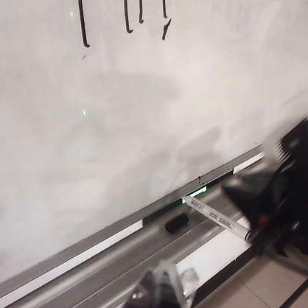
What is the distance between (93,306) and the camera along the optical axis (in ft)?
1.260

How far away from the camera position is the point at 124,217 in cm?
43.9

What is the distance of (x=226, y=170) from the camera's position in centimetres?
53.2

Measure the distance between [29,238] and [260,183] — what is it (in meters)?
0.254

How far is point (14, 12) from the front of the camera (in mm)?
249

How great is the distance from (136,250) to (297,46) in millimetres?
379

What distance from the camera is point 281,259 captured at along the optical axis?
1525 millimetres

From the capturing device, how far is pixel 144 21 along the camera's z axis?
1.030ft

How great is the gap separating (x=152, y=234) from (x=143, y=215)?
31 millimetres

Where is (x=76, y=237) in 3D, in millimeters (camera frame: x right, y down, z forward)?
(-89, 97, 403)

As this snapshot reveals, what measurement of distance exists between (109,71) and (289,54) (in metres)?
0.306

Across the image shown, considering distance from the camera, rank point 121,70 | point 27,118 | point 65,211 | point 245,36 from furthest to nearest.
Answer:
point 245,36 > point 65,211 > point 121,70 > point 27,118

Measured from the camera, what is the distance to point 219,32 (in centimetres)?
37.8

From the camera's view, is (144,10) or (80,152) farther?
(80,152)

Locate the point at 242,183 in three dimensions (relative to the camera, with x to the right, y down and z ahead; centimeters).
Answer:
(10.6, 3.5, 39.2)

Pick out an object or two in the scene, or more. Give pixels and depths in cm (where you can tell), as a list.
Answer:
- marker (221, 221)
- whiteboard (166, 133): 40.8 cm
- tray (93, 268): 42.1 cm

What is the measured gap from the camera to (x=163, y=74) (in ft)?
1.178

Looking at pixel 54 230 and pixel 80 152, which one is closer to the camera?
pixel 80 152
